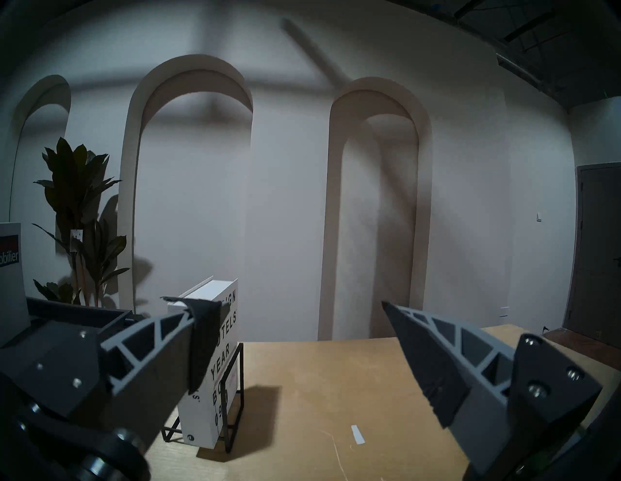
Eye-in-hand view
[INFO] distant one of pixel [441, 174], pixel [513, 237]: Pixel [513, 237]
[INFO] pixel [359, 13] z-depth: 1.5 meters
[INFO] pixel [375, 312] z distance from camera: 1.8 meters
